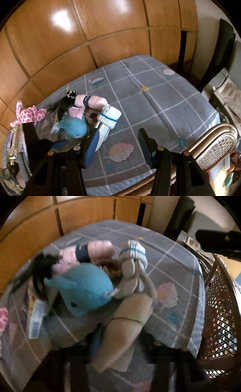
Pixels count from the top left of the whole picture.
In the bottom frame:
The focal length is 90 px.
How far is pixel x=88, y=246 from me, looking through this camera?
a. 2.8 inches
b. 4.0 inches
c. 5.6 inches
c.
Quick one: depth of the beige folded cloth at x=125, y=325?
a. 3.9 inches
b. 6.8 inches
a.
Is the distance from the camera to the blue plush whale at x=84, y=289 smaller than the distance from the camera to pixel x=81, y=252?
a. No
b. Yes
b.
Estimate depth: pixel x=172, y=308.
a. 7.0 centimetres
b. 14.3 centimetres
b.
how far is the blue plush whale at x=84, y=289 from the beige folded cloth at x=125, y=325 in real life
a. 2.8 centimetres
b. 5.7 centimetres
b.
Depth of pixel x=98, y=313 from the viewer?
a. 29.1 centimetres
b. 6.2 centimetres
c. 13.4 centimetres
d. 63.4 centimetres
c.
